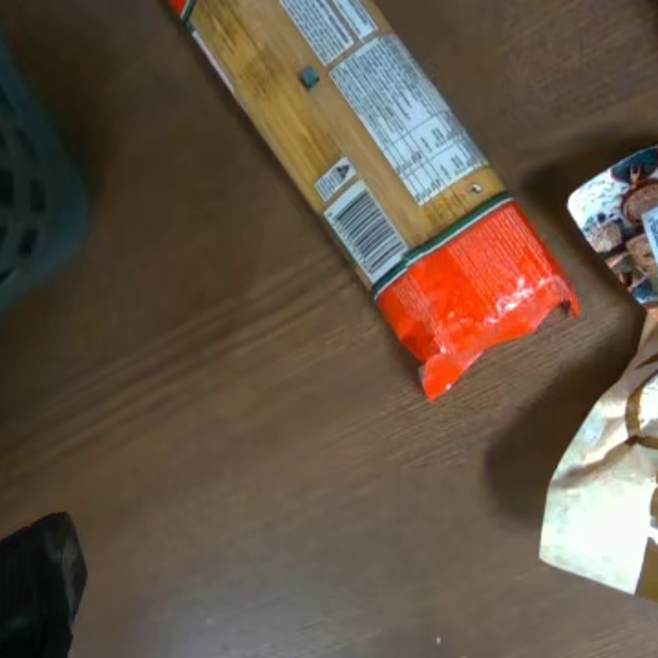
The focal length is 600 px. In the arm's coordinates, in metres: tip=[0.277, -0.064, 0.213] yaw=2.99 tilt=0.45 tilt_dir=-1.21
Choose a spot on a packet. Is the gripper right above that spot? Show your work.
Packet: pixel (379, 156)
Going straight down, the gripper lands at: (476, 378)
Error right in the image ≈ -0.044 m
Error up in the image ≈ 0.110 m
Image right, in the arm's axes = (cos(yaw), sin(yaw)) = (cos(2.99), sin(2.99)) = (-0.989, 0.151)
Image up, in the arm's axes = (-sin(yaw), cos(yaw)) = (-0.151, -0.989)
Move = error right * image right + error up * image up = -0.044 * (-0.989, 0.151) + 0.110 * (-0.151, -0.989) = (0.027, -0.115) m
Goal = tip + move = (0.277, -0.064) + (0.027, -0.115) = (0.304, -0.179) m
Length of the move = sqrt(0.027^2 + (-0.115)^2) = 0.118 m
Lined up (within 0.02 m)? 0.118 >= 0.02, so no
